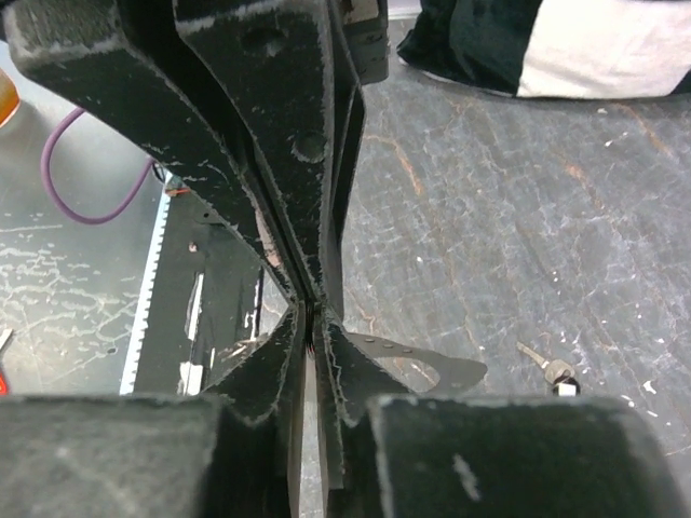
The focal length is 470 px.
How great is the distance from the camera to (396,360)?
0.439m

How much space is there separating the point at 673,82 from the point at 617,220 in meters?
0.165

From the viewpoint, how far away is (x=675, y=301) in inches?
17.77

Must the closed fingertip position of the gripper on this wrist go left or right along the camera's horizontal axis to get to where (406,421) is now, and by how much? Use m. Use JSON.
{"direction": "right", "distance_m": 0.016}

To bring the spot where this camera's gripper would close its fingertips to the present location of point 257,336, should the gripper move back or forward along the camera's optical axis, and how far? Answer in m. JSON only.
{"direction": "forward", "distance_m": 0.307}

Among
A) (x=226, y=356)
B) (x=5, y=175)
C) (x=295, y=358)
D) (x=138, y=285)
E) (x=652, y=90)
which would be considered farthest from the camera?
(x=5, y=175)

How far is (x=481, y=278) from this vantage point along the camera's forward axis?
1.544 ft

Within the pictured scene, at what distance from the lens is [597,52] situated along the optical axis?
488mm

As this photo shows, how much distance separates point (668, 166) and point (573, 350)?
0.791 feet

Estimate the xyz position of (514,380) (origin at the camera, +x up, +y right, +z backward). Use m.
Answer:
(-0.109, 0.150, -0.426)

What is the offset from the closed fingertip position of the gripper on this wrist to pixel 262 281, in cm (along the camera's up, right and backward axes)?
(-0.6, -7.5, -33.3)

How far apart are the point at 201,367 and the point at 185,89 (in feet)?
1.310

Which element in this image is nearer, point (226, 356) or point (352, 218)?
point (226, 356)

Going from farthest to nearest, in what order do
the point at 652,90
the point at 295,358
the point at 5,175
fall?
1. the point at 5,175
2. the point at 652,90
3. the point at 295,358

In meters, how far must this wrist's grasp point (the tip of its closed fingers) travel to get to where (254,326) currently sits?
0.325

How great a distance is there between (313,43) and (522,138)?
52.3cm

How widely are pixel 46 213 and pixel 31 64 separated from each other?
0.553 metres

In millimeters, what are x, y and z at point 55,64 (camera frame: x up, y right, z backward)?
(31, -46, -70)

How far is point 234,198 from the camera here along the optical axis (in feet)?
0.380

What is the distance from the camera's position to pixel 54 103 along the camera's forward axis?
611 mm

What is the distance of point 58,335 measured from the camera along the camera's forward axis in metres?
0.461

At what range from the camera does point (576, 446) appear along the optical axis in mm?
33

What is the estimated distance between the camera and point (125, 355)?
0.449 meters

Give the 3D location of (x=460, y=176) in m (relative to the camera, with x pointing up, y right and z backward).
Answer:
(0.091, 0.126, -0.526)

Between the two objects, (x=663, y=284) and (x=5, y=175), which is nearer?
(x=663, y=284)

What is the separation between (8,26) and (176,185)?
0.488 m
